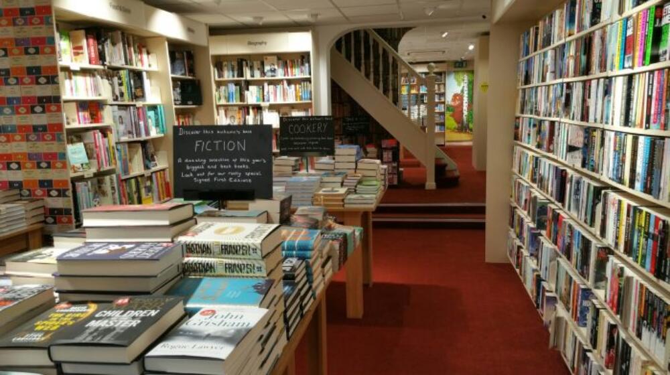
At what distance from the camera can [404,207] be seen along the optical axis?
7141mm

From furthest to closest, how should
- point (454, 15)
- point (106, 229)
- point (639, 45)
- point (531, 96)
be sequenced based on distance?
point (454, 15) → point (531, 96) → point (639, 45) → point (106, 229)

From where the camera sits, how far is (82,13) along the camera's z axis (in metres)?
3.93

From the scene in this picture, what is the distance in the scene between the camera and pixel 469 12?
6.60 m

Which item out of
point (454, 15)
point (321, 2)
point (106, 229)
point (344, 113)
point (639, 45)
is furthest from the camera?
point (344, 113)

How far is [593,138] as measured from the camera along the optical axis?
2.62m

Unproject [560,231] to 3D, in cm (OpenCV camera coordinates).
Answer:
(148, 29, 322)

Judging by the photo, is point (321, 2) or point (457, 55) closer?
point (321, 2)

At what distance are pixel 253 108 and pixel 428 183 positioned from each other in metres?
3.34

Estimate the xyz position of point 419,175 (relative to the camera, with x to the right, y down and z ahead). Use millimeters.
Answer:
(1735, -242, 10117)

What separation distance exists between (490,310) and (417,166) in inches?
307

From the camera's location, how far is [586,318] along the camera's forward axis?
277 cm

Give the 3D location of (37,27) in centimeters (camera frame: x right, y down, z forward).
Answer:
(-219, -118, 361)

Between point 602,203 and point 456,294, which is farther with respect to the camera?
point 456,294

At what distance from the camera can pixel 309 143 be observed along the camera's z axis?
14.2 feet

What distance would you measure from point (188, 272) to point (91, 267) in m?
0.28

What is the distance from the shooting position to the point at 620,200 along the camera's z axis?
89.4 inches

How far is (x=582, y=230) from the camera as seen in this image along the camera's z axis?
9.26 ft

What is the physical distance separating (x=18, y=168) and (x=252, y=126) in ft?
8.45

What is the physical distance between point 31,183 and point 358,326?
2759 millimetres

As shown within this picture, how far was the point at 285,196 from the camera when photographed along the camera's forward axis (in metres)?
2.53

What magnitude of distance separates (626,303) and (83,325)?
2.15 meters
